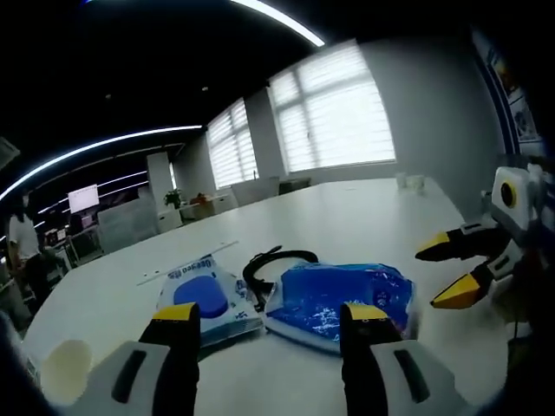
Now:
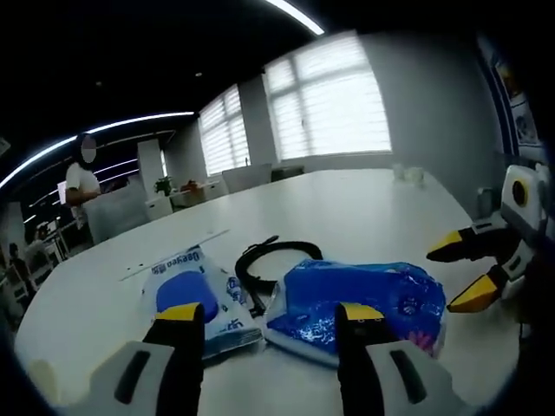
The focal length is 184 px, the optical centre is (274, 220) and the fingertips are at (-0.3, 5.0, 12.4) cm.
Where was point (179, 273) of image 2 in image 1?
[194, 277]
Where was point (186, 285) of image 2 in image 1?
[199, 287]
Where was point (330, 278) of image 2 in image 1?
[319, 277]
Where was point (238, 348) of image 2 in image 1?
[243, 334]
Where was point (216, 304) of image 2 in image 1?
[226, 302]
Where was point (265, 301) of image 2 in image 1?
[267, 297]
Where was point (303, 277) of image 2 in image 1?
[296, 277]
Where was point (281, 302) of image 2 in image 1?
[278, 297]
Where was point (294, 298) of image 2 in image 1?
[290, 294]
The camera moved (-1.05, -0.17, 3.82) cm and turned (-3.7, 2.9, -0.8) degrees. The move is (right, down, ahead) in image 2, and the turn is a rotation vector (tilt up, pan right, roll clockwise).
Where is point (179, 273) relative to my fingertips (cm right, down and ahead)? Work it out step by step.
Match in image 1: (194, 277)
Lens distortion: too large to triangulate
Depth: about 23.7 cm
Right of the camera: about -13.9 cm
Down from the camera: about 7.8 cm
From the fingertips = (right, down, depth) - fingertips = (-13.9, 7.8, 23.7) - (-0.3, 5.0, 12.4) = (-13.6, 2.8, 11.3) cm
If I closed now, would that point be between the fingertips? no
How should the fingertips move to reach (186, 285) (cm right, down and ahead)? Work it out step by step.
Match in image 1: (199, 287)
Lens distortion: large, but it has little effect on this depth
Corrected for the turn = (199, 287) rotated by (3.7, -2.9, 0.8) degrees = (189, 274)
Disparity in y = 274 - 285 = -11 px
Pixels from centre = 274 - 220 = 54 px
Depth = (focal length * move down - pixels from centre * move ahead) / disparity = (184 * (-0.17) - 54 * 3.82) / (-11) = (-31.28 - 206.28) / (-11) = -237.56 / (-11) = 21.6 cm
Right of the camera: about -11.9 cm
Down from the camera: about 8.7 cm
From the fingertips = (right, down, depth) - fingertips = (-11.9, 8.7, 21.6) - (-0.3, 5.0, 12.4) = (-11.6, 3.7, 9.2) cm
If I closed now, would that point be between the fingertips? no
